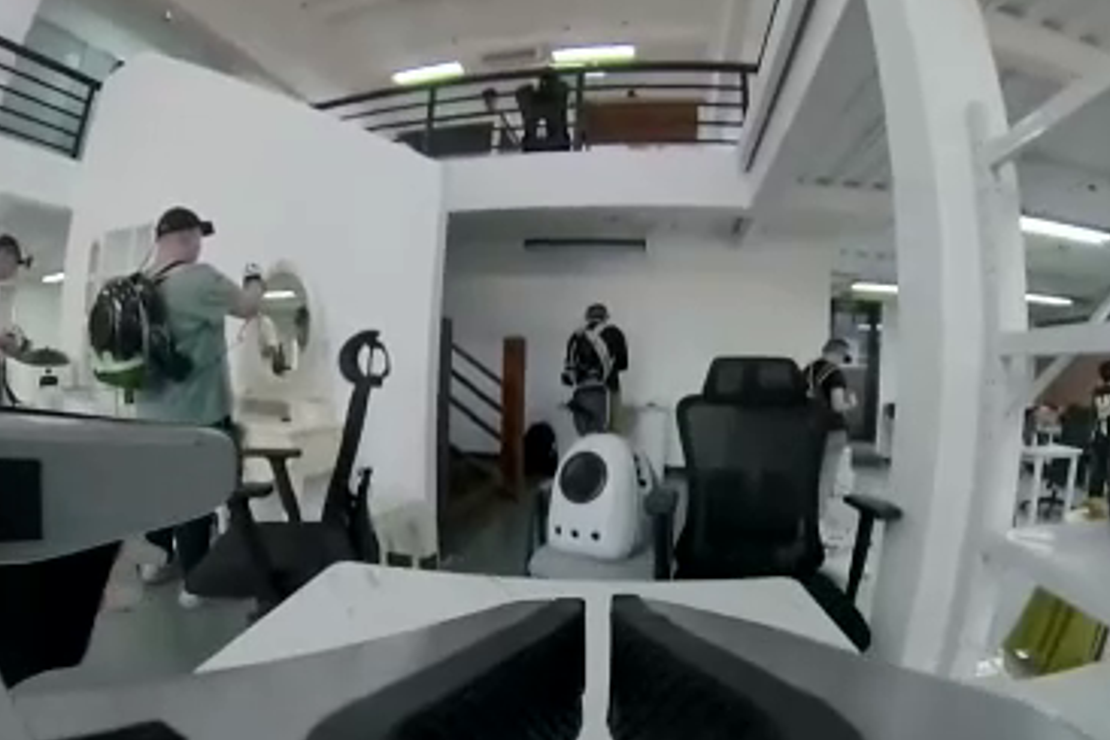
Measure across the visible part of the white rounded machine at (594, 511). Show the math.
Real size ~ 39.1 cm
Opposite edges: (594, 435), (594, 556)
Size in the image = 556 - 435 = 121 px
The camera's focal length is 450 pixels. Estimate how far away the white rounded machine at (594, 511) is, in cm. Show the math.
Distance = focal length * real size / size in the image = 450 * 39.1 / 121 = 145.4 cm
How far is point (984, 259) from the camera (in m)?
0.844
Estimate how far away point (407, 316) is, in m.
2.076
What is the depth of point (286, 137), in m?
2.107
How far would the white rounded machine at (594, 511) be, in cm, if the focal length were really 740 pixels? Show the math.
Distance = focal length * real size / size in the image = 740 * 39.1 / 121 = 239.1 cm
